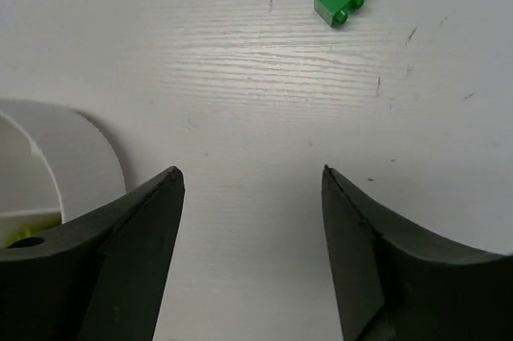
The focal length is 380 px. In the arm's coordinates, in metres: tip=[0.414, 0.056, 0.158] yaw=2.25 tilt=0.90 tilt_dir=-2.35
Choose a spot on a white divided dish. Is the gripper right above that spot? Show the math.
White divided dish: at (48, 148)
Where the gripper would land: (285, 157)
Gap right in the picture ~ -0.132 m
Gap up in the picture ~ 0.009 m
Picture right, in the arm's axes = (cos(yaw), sin(yaw)) = (cos(2.25), sin(2.25)) = (-0.628, 0.778)
Picture up, in the arm's axes = (-sin(yaw), cos(yaw)) = (-0.778, -0.628)
Move = gap right * picture right + gap up * picture up = -0.132 * (-0.628, 0.778) + 0.009 * (-0.778, -0.628) = (0.076, -0.108) m
Goal = tip + move = (0.414, 0.056) + (0.076, -0.108) = (0.490, -0.052) m
Distance to move = sqrt(0.076**2 + (-0.108)**2) = 0.132 m
Lined up (within 0.02 m)? 0.132 >= 0.02, so no
